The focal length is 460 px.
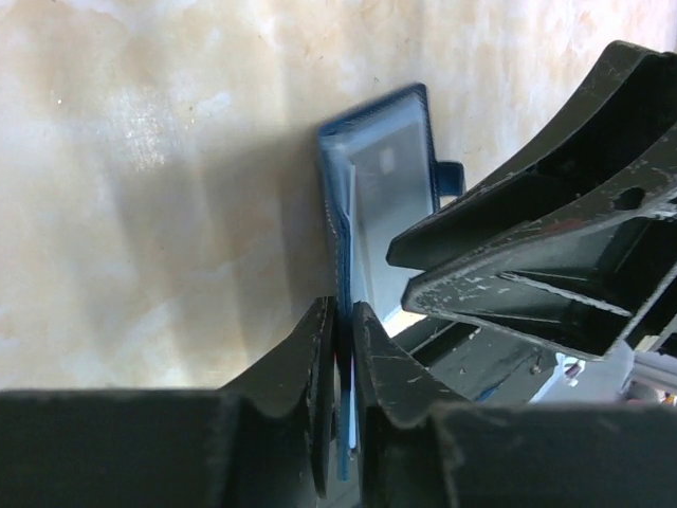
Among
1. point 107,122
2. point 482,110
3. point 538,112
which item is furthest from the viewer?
point 538,112

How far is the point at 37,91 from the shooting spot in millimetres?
118

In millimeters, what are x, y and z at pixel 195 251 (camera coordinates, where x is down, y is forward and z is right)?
(-1, 159, -50)

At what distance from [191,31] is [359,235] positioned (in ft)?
0.346

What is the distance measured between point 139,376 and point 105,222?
5.3 centimetres

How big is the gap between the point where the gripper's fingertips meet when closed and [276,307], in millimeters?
49

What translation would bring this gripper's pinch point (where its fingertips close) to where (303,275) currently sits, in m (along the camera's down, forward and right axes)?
(-0.010, 0.048, -0.016)

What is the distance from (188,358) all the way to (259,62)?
0.356 feet

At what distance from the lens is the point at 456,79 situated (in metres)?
0.247

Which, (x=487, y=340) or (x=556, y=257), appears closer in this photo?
(x=556, y=257)

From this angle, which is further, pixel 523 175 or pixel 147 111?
pixel 523 175

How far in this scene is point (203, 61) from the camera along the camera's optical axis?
0.482 ft

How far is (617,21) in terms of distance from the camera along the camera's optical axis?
40.4 cm

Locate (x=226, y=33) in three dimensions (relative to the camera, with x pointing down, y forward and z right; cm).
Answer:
(-7.3, 15.0, -3.7)

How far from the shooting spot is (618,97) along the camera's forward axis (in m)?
0.163

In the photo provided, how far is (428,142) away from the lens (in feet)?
0.761

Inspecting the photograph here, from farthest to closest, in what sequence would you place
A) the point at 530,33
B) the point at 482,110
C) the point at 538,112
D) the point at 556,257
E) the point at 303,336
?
1. the point at 538,112
2. the point at 530,33
3. the point at 482,110
4. the point at 556,257
5. the point at 303,336

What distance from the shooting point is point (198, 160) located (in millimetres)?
153

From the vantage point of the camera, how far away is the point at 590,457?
0.030m

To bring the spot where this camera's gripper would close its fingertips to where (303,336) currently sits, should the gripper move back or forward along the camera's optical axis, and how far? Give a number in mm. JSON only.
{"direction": "back", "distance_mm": 41}

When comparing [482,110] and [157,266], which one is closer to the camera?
[157,266]

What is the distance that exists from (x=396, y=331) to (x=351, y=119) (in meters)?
0.120

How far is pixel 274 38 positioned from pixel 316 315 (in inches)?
4.06

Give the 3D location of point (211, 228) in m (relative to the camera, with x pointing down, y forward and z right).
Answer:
(-0.009, 0.161, -0.045)

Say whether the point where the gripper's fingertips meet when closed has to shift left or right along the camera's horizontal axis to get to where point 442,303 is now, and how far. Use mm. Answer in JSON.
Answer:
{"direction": "right", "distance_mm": 37}

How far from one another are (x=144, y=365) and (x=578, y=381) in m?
0.532

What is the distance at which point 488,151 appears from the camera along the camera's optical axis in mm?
286
